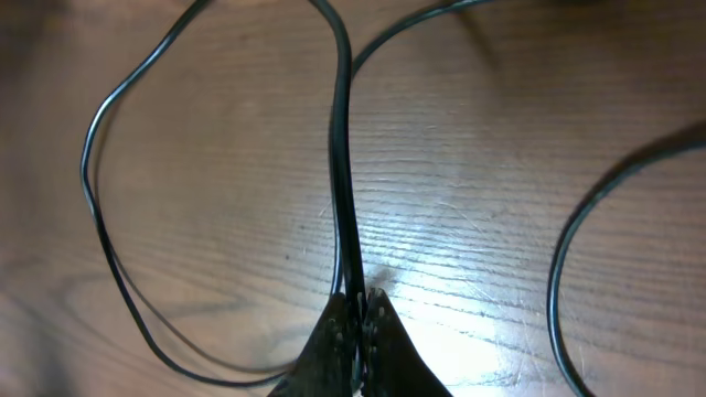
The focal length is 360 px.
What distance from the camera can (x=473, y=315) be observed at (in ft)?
0.602

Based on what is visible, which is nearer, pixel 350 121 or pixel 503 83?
pixel 503 83

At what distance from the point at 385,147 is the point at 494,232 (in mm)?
67

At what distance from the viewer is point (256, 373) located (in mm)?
248

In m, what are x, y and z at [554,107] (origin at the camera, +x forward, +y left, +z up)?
(0.152, -0.087, 0.038)

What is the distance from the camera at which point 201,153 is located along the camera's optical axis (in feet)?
0.730

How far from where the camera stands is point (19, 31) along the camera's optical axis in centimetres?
25.5

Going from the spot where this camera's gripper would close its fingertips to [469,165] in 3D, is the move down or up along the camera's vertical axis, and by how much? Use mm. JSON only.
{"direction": "up", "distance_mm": 49}

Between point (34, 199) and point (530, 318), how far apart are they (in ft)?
1.224

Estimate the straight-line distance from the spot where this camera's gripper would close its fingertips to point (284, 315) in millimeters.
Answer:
145

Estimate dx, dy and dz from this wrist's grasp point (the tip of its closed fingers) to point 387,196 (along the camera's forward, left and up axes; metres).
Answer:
(0.091, -0.020, 0.035)

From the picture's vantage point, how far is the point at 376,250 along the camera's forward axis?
0.639ft

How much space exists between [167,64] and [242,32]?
0.058m

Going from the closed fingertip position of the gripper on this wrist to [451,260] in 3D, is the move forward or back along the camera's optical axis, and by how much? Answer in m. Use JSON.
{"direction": "forward", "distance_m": 0.086}

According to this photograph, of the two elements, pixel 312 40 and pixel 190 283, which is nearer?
pixel 312 40

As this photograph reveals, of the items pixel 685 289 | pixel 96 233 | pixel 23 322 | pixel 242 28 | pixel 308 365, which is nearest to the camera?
pixel 308 365

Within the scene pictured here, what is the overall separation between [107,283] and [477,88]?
0.303m

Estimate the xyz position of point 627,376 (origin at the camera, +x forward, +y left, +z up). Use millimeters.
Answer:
(164, -128, -83)

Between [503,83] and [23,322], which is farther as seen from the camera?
[23,322]

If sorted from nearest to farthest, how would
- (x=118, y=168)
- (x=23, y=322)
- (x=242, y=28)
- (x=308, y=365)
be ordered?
(x=308, y=365), (x=242, y=28), (x=118, y=168), (x=23, y=322)

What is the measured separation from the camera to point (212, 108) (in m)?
0.212

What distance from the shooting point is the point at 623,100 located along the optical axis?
0.143 m

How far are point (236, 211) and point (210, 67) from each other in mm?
86

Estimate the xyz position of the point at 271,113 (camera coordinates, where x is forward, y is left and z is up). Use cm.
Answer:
(19.9, 4.3, 4.7)

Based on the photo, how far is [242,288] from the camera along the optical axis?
0.235m

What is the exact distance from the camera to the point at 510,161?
6.38 inches

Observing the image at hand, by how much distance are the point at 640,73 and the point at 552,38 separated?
36mm
